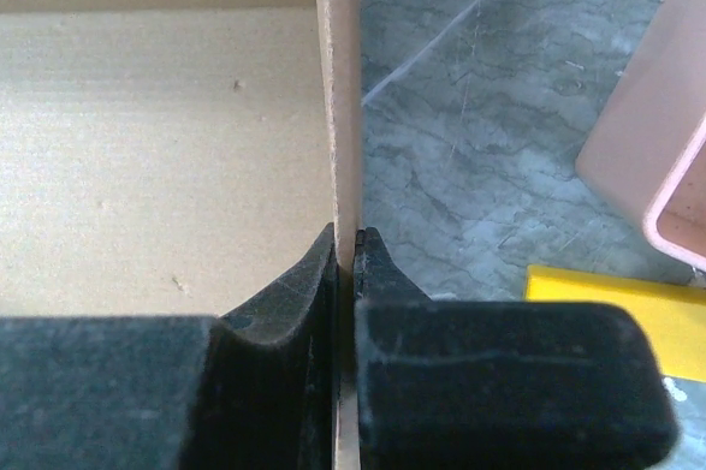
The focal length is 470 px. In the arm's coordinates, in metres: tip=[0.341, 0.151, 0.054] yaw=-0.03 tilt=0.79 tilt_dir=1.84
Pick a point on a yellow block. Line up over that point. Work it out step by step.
Yellow block: at (695, 328)
Where the gripper would land: (394, 205)
Offset right in the image ≈ 0.107 m
Offset up in the image ≈ -0.033 m
Image right, in the arm's axes = (cos(yaw), sin(yaw)) = (cos(-0.03), sin(-0.03)) = (1.000, -0.030)
Image up, in the arm's axes = (-sin(yaw), cos(yaw)) = (0.030, 1.000)
Move = offset right × image right + offset up × image up = 0.107 × (1.000, -0.030) + (-0.033) × (0.030, 1.000) = (0.106, -0.036) m
Target = tip + move = (0.341, 0.151) + (0.106, -0.036) = (0.447, 0.115) m
Length of the move = √(0.106² + (-0.036)²) = 0.112 m
Lined up to begin with (within 0.02 m)? 0.112 ≥ 0.02, so no
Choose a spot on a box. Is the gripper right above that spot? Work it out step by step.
Box: at (664, 154)
Where the gripper would land: (394, 205)
Offset right in the image ≈ 0.073 m
Offset up in the image ≈ 0.029 m
Image right, in the arm's axes = (cos(yaw), sin(yaw)) = (cos(-0.03), sin(-0.03)) = (1.000, -0.030)
Image up, in the arm's axes = (-sin(yaw), cos(yaw)) = (0.030, 1.000)
Move = offset right × image right + offset up × image up = 0.073 × (1.000, -0.030) + 0.029 × (0.030, 1.000) = (0.074, 0.027) m
Target = tip + move = (0.341, 0.151) + (0.074, 0.027) = (0.415, 0.178) m
Length of the move = √(0.074² + 0.027²) = 0.079 m
Lined up (within 0.02 m)? 0.079 ≥ 0.02, so no
